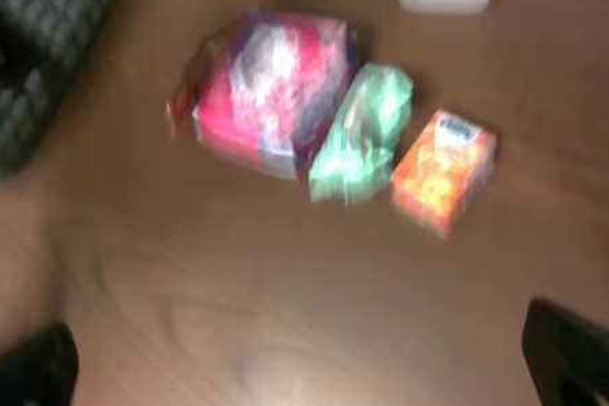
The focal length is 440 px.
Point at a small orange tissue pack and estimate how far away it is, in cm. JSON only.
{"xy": [444, 170], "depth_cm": 35.4}
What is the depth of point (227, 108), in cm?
41.9
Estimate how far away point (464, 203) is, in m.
0.370
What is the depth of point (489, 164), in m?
0.366
